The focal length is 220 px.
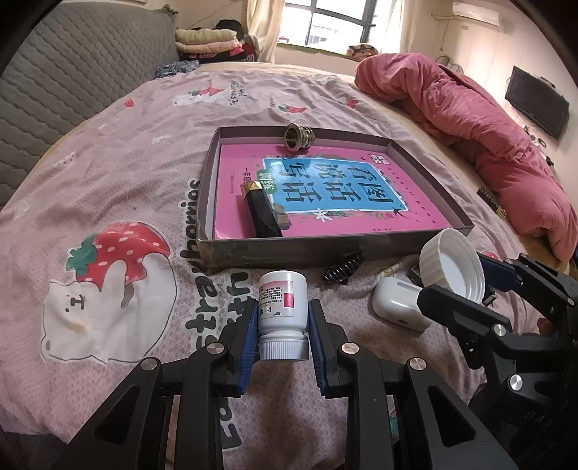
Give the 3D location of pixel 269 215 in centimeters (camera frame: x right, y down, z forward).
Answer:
(-1.3, -2.6, 17.8)

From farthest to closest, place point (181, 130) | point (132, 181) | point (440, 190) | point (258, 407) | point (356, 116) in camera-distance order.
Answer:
point (356, 116)
point (181, 130)
point (440, 190)
point (132, 181)
point (258, 407)

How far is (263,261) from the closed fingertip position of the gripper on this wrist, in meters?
0.047

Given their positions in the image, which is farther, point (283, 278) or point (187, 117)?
point (187, 117)

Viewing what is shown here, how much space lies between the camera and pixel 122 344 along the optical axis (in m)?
0.117

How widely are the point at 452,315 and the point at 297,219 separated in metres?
0.158

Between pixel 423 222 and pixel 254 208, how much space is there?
0.202 meters

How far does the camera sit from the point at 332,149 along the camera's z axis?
1.072ft

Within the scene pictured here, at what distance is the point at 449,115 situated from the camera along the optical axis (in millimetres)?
485

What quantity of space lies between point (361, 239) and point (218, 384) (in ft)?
0.468

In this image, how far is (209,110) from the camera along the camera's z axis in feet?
1.313

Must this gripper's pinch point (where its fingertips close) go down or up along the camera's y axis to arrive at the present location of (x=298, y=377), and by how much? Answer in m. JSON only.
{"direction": "down", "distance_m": 0.049}

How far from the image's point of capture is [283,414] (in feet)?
0.363

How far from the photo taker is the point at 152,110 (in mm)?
390

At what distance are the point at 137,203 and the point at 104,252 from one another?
0.256ft

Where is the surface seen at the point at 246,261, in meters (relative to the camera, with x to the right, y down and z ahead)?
(-0.029, 0.010, 0.164)

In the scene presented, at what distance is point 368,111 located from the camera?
1.686 feet

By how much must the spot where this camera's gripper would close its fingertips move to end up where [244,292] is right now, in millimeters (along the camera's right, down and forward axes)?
(-30, -3, 28)

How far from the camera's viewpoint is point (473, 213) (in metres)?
0.302

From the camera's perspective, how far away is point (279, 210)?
0.216 metres

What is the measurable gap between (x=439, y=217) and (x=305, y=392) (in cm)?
26.4

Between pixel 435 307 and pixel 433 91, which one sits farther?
pixel 433 91

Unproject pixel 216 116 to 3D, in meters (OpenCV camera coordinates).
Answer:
(-0.137, -0.264, 0.378)

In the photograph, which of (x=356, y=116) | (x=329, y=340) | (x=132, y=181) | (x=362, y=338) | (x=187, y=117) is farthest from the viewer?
(x=356, y=116)

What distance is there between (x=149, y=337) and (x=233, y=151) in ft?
0.838

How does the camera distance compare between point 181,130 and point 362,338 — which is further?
point 181,130

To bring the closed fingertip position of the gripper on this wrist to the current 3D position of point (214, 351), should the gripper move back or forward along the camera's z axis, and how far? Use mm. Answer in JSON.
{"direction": "back", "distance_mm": 55}
